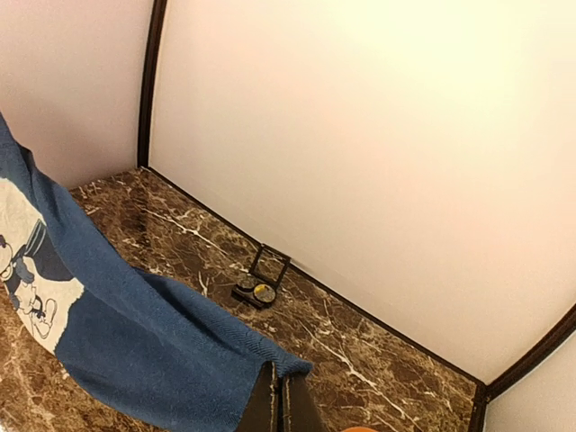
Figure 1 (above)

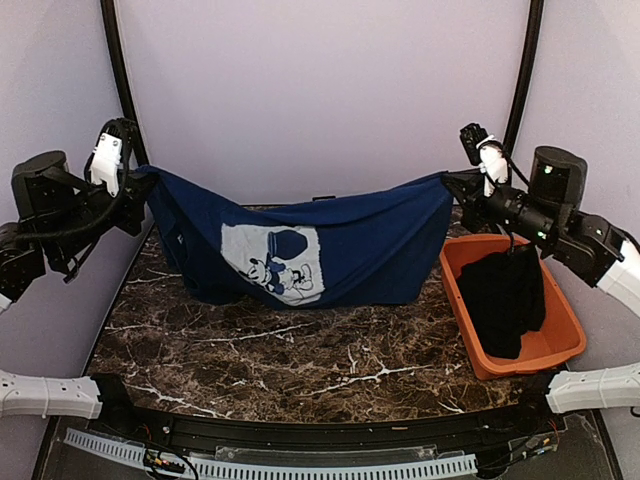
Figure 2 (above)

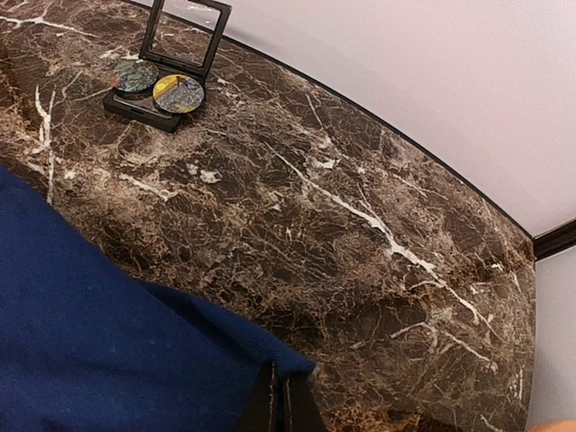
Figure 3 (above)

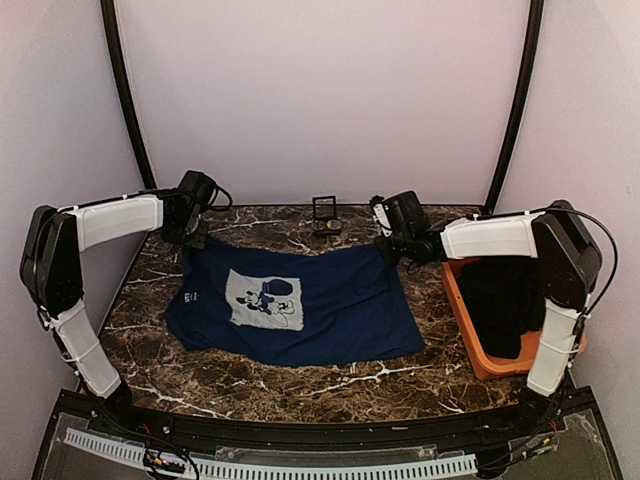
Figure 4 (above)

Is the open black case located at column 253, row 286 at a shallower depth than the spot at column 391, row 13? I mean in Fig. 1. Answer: No
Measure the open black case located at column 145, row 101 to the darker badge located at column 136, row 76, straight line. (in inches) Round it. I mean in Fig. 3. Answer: 1 inch
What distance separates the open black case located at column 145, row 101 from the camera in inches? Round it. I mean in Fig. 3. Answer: 9 inches
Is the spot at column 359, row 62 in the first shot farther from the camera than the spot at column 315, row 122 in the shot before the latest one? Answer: Yes
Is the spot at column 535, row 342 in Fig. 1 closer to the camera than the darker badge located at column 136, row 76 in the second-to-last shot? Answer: No
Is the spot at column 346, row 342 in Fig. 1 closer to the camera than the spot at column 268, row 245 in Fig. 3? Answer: No
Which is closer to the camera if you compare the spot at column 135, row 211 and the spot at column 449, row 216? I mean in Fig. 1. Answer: The spot at column 449, row 216
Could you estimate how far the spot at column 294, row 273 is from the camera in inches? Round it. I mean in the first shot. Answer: 27 inches
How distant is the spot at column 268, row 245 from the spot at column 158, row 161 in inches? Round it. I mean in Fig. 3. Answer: 4 inches
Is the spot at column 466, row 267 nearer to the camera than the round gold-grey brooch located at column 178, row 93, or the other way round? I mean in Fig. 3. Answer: The round gold-grey brooch located at column 178, row 93
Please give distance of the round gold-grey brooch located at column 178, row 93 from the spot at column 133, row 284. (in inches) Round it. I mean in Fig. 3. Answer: 6 inches
